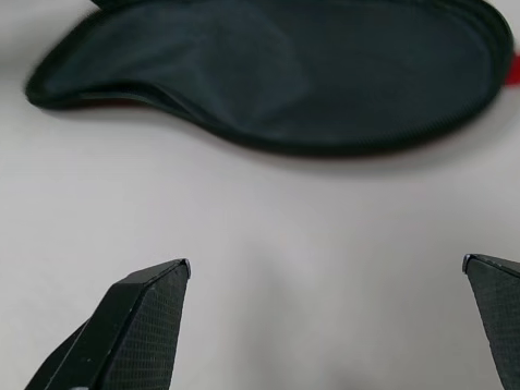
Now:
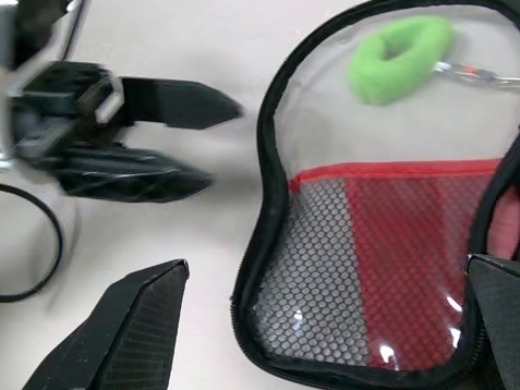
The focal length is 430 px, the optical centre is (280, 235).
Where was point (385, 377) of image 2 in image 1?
moved
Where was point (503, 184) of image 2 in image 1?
moved
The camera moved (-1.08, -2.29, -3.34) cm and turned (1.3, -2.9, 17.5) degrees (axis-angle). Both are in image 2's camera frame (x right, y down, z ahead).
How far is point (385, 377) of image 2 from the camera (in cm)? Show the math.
In image 1: it moved, so can't triangulate
Depth by eye ≈ 18.1 cm
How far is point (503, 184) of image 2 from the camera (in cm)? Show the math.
In image 1: it moved, so can't triangulate
Depth by eye ≈ 20.0 cm
